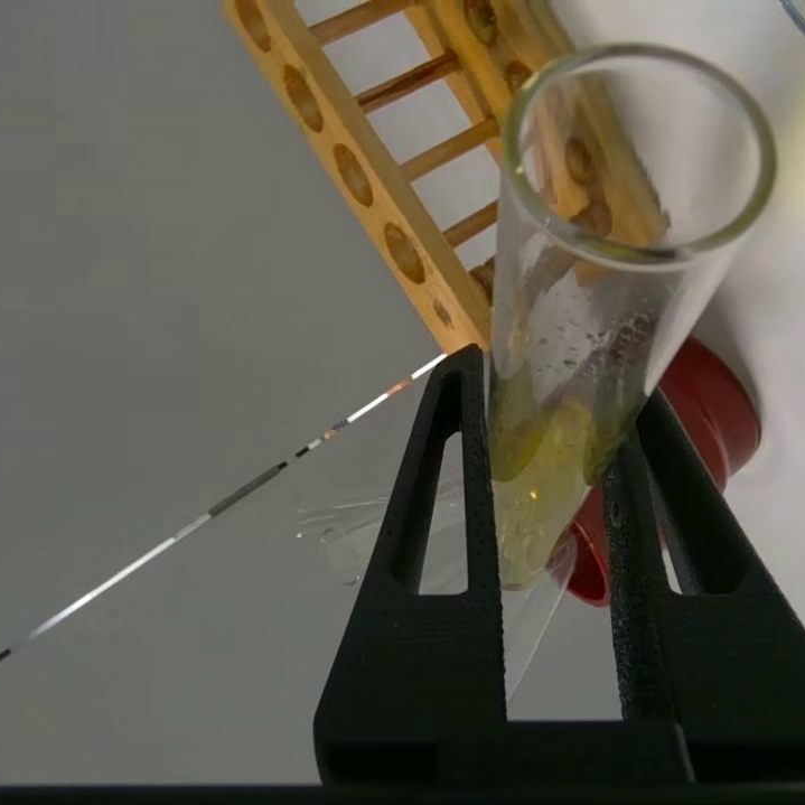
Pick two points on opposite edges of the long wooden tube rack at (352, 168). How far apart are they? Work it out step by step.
Physical size ≈ 9.4 cm
Opposite edges: (338, 186), (569, 38)
Size in pixels = sqrt((569 - 338)^2 + (186 - 38)^2) = 274 px
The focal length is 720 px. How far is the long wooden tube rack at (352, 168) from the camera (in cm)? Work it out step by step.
Depth = focal length * physical size / size in pixels = 720 * 9.4 / 274 = 24.7 cm
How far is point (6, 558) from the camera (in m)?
0.37
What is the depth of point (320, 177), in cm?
44.0
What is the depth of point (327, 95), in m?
0.22
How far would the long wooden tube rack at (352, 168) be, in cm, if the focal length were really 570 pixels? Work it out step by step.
Depth = focal length * physical size / size in pixels = 570 * 9.4 / 274 = 19.6 cm
